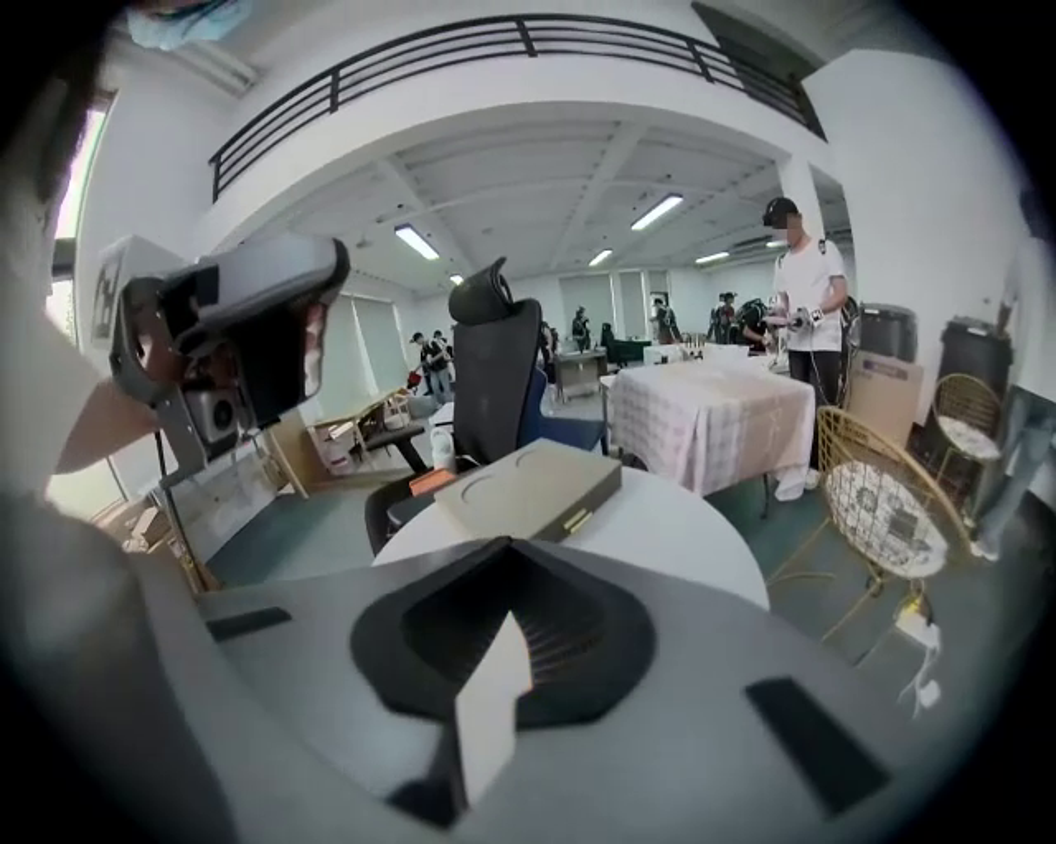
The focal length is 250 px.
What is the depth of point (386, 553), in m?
0.33
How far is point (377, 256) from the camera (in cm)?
316.4
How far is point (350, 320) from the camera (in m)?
3.90
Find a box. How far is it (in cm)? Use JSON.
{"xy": [528, 488], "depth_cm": 35.0}
